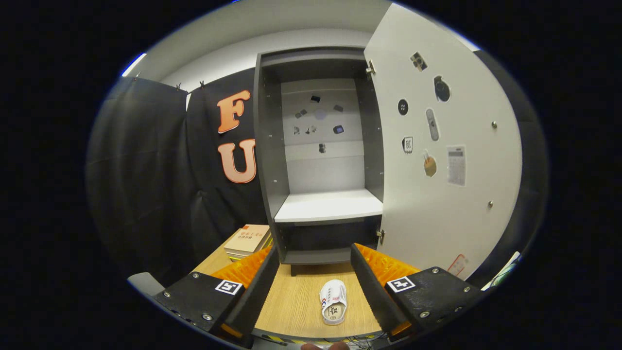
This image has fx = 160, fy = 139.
What's the as-the-crow-flies distance from the spot at column 282, row 105 to the spot at column 195, row 182? [millimeters] Use a full sentence.
Answer: As the crow flies, the spot at column 282, row 105 to the spot at column 195, row 182 is 767 mm.
Estimate depth: the spot at column 282, row 105. [millimeters] Use a full sentence.
Answer: The depth of the spot at column 282, row 105 is 620 mm.
Determine whether the spot at column 285, row 103 is positioned at a distance of less than 300 mm from the camera.
Answer: no
